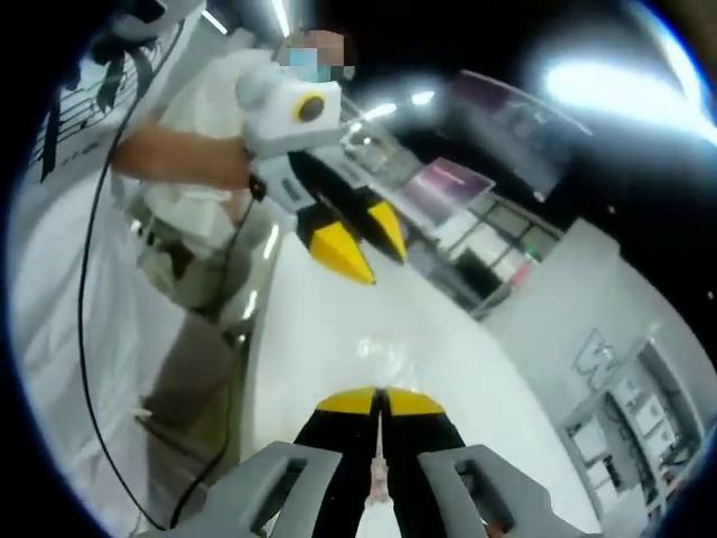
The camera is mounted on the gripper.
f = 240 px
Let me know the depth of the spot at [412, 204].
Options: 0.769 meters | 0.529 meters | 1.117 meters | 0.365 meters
0.769 meters
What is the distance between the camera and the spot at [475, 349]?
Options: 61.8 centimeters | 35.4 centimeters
61.8 centimeters
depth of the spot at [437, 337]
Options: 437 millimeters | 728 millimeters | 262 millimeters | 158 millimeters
437 millimeters
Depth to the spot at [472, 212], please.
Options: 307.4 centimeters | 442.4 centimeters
442.4 centimeters
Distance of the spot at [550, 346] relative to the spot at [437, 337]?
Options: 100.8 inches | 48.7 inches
100.8 inches
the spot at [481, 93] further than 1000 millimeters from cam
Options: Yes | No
No
